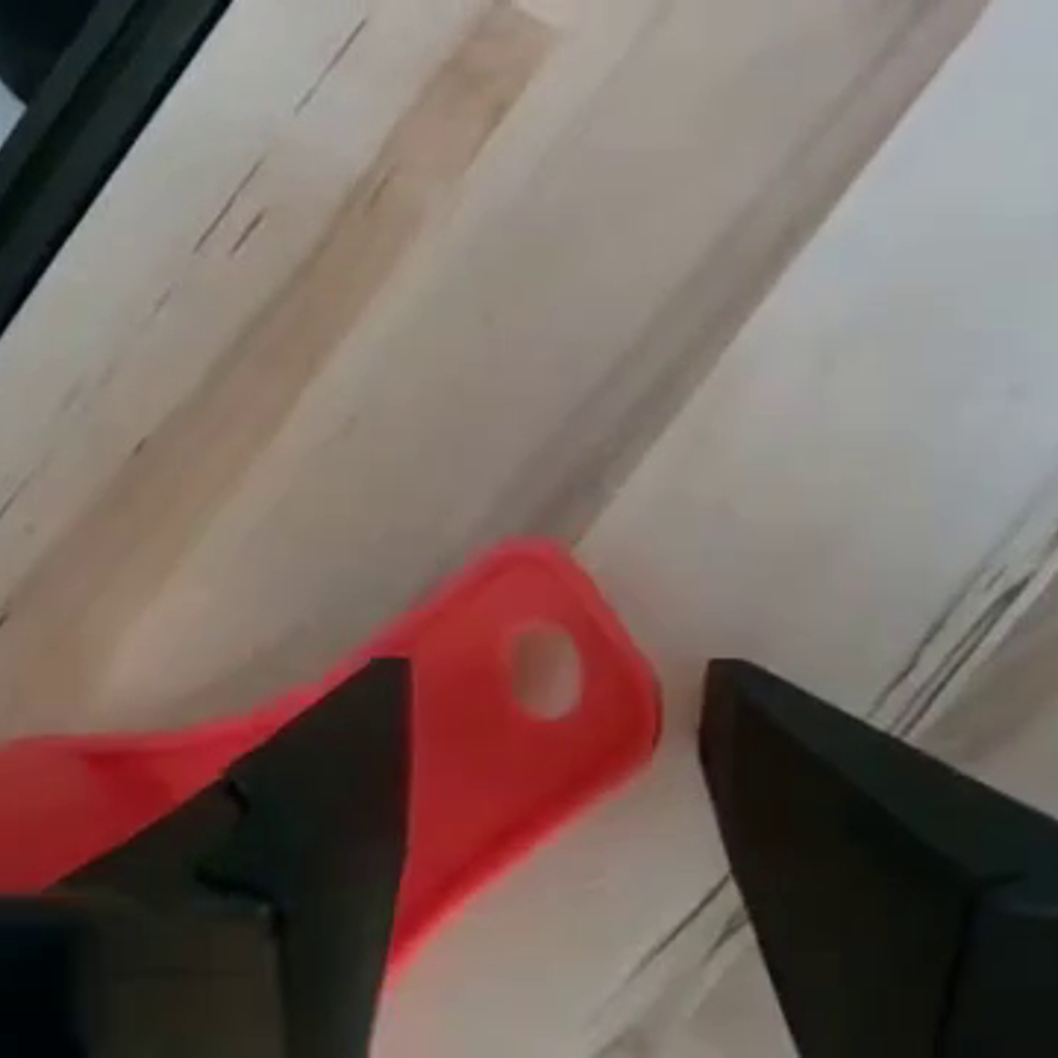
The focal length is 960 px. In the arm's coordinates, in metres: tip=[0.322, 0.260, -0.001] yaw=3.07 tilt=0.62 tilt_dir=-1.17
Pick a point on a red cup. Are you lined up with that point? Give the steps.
Red cup: at (139, 780)
Where the gripper would land if it went straight down: (579, 693)
Gap right in the picture ~ -0.059 m
Gap up in the picture ~ -0.012 m
Picture right, in the arm's axes = (cos(yaw), sin(yaw)) = (cos(3.07), sin(3.07)) = (-0.997, 0.072)
Picture up, in the arm's axes = (-sin(yaw), cos(yaw)) = (-0.072, -0.997)
Move = gap right * picture right + gap up * picture up = -0.059 * (-0.997, 0.072) + (-0.012) * (-0.072, -0.997) = (0.060, 0.008) m
Target = tip + move = (0.322, 0.260) + (0.060, 0.008) = (0.382, 0.268) m
Distance to move = sqrt(0.060**2 + 0.008**2) = 0.061 m
Lined up (within 0.02 m)? 0.061 >= 0.02, so no
